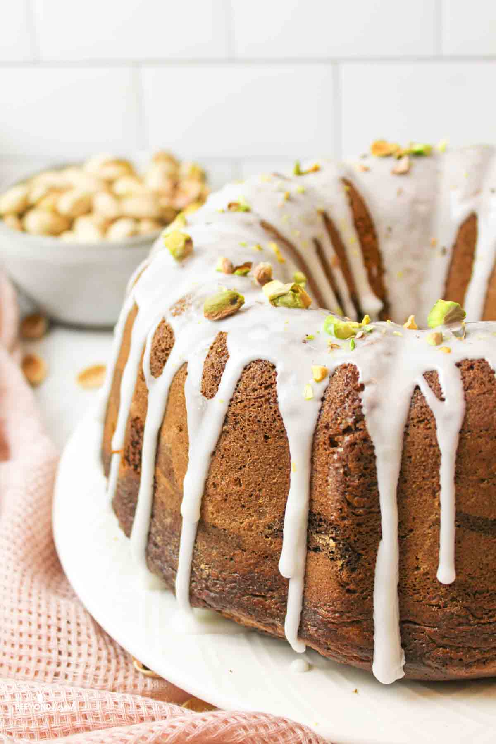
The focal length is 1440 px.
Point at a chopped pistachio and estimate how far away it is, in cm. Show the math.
Pixel: (286, 294)
Edges: (263, 288), (311, 302)
Size in pixels = √((311 − 263)² + (302 − 288)²) = 50 px
True size ≈ 1.3 cm
Depth = focal length × true size ÷ size in pixels = 1440 × 1.3 ÷ 50 = 37.4 cm
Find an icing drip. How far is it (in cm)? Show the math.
Pixel: (296, 494)
Edges: (294, 650), (296, 373)
Size in pixels = √((296 − 294)² + (650 − 373)²) = 277 px
True size ≈ 6.9 cm
Depth = focal length × true size ÷ size in pixels = 1440 × 6.9 ÷ 277 = 35.9 cm
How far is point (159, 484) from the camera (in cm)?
39.0
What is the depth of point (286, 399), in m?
0.361
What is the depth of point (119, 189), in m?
0.536
